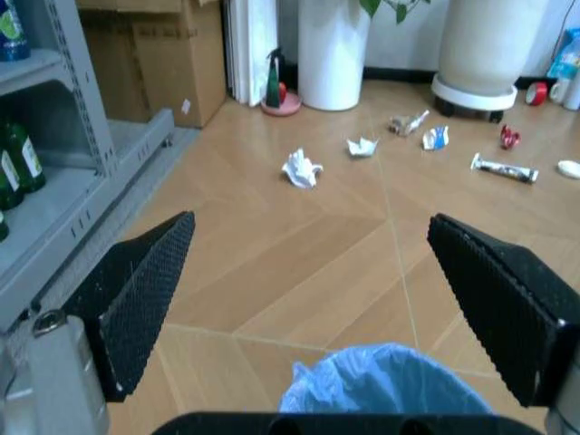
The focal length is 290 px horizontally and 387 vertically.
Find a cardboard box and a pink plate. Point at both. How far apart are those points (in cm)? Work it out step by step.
Cardboard box: pixel (158, 59), depth ~ 118.2 cm
Pink plate: pixel (293, 101), depth ~ 150.6 cm
Offset across the image ~ 55.6 cm
Depth offset = 150.6 - 118.2 = 32.4 cm
Distance = sqrt(offset across the image**2 + depth offset**2) = sqrt(55.6**2 + 32.4**2) = 64.4 cm
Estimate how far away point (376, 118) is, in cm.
145.0
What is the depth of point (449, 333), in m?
0.633
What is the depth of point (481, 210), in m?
0.936
